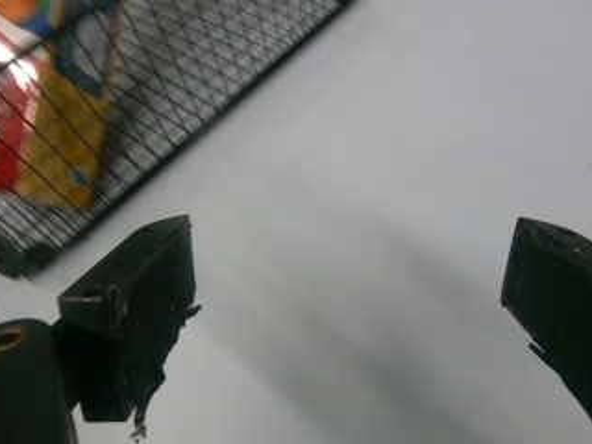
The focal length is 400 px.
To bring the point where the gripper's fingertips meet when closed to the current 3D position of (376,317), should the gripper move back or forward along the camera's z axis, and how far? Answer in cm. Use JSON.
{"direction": "forward", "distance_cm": 8.3}

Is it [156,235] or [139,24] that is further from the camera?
[139,24]

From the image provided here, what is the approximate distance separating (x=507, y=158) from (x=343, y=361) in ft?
0.50

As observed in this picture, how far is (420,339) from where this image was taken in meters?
0.19

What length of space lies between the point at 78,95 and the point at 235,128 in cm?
9.3

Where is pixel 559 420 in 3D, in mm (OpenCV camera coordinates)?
(111, 84, 165)

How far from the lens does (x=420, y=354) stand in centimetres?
18.5

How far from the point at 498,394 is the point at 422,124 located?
0.16m

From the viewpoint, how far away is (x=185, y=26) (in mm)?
325

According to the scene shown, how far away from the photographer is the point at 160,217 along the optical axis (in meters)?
0.24

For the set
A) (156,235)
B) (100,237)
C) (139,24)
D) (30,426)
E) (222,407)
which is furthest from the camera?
(139,24)

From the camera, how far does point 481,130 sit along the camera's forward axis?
245mm

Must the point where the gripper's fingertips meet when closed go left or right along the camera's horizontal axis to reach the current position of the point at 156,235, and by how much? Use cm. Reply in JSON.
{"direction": "left", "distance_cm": 4.1}

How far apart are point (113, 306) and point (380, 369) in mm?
148

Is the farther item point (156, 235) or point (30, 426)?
point (156, 235)

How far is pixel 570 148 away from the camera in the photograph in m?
0.23

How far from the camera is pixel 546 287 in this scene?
0.257ft

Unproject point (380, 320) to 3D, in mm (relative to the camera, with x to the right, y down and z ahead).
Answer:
(41, 48, 194)

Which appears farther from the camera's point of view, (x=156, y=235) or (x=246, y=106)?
(x=246, y=106)

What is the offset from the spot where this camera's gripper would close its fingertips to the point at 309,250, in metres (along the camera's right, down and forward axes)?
(-0.005, 0.009, 0.105)

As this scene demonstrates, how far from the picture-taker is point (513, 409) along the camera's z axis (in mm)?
169

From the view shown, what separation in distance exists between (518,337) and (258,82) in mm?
224

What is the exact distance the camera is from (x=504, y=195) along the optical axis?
221 mm

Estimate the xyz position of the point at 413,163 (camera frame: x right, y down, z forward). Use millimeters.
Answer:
(70, -35, 238)

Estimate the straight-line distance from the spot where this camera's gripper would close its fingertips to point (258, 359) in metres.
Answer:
0.10

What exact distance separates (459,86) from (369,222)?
0.402 feet

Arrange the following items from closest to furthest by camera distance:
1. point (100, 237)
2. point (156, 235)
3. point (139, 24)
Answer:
point (156, 235) < point (100, 237) < point (139, 24)
